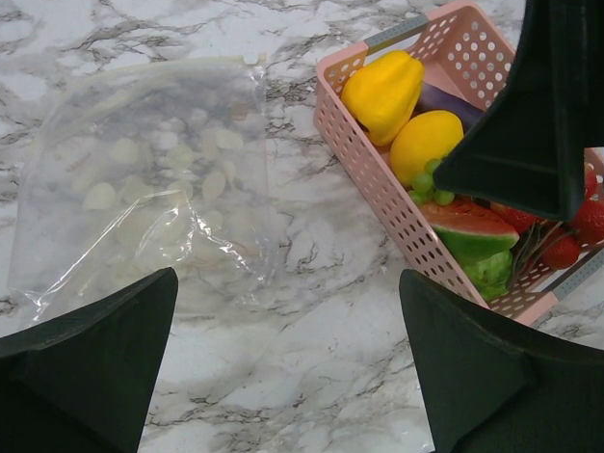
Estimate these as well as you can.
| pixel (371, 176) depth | 0.36 meters |
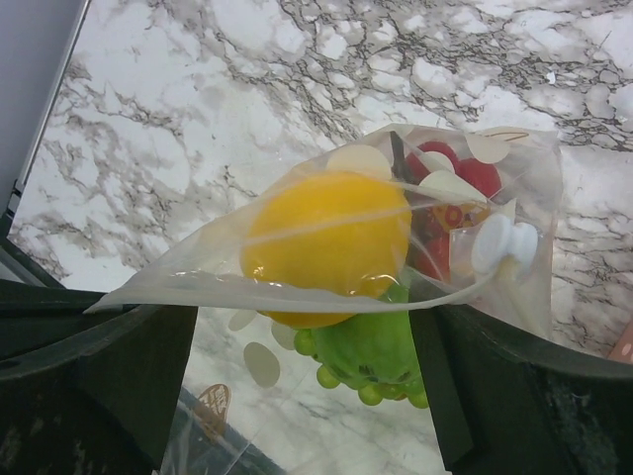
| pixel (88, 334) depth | 0.09 meters |
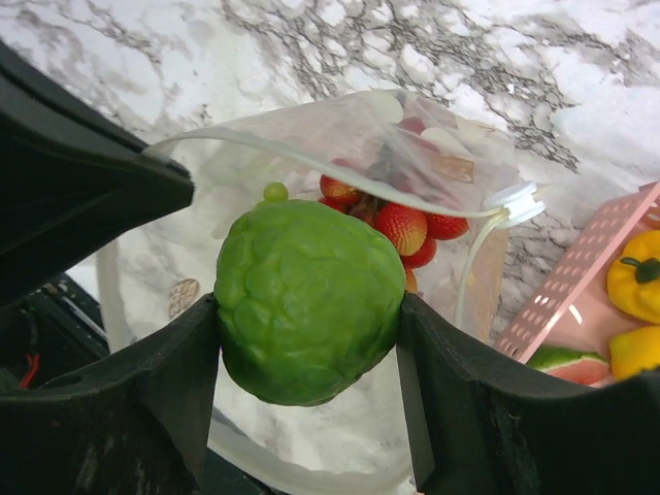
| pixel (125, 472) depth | 0.07 meters |
